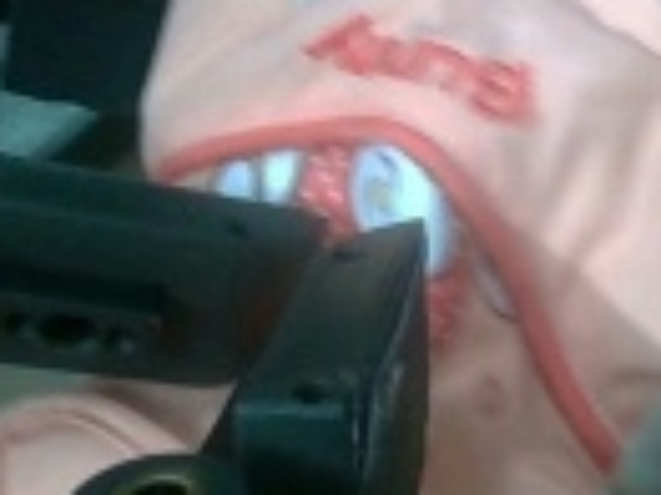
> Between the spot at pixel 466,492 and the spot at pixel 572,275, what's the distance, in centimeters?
2.8 centimeters
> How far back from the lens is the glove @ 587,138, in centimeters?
12.9 centimeters
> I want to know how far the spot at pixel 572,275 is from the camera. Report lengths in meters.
0.127 meters
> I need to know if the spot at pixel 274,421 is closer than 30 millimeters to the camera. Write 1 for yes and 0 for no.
0
